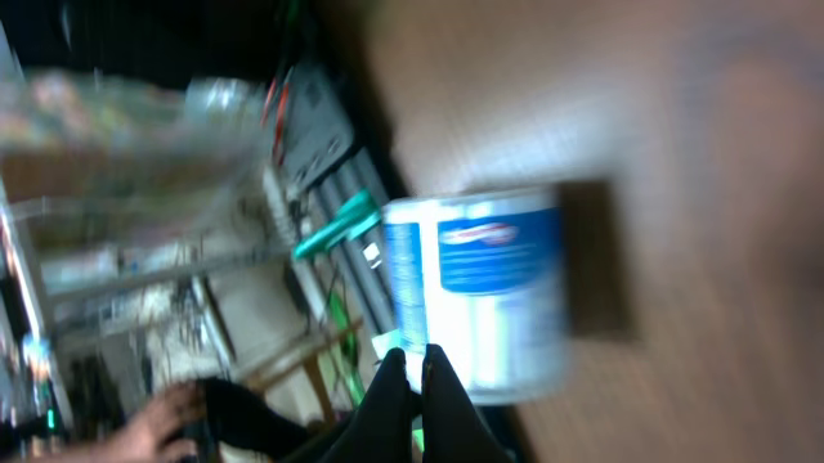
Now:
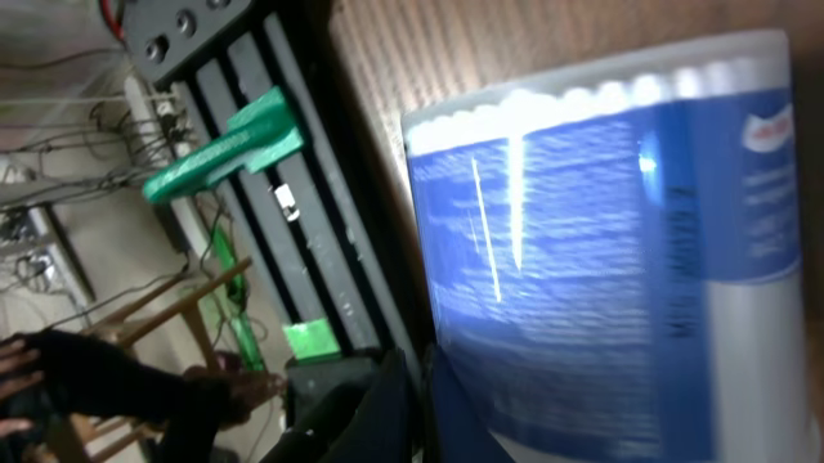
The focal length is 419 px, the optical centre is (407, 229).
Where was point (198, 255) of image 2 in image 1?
[317, 316]
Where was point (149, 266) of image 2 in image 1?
[278, 328]
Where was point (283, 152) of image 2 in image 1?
[368, 226]
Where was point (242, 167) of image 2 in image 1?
[345, 237]
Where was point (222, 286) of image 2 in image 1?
[337, 344]
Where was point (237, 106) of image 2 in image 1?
[342, 201]
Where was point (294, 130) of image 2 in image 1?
[374, 213]
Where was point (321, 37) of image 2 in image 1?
[387, 158]
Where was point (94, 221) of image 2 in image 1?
[238, 292]
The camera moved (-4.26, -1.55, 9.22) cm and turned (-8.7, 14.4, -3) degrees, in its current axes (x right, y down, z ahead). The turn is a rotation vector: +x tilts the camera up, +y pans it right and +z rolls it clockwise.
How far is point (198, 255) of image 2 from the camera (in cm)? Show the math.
Match in image 1: (317, 316)
Lens distortion: small
Corrected for the turn = (317, 316) rotated by (8.7, -14.4, 3) degrees = (198, 248)
Shift in y = 248 − 255 = -7 px, too small to triangulate
Depth ≈ 151.5 cm
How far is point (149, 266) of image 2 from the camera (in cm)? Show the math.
Match in image 1: (278, 328)
Lens distortion: small
Corrected for the turn = (278, 328) rotated by (8.7, -14.4, 3) degrees = (151, 260)
Shift in y = 260 − 266 = -6 px, too small to triangulate
Depth ≈ 165.2 cm
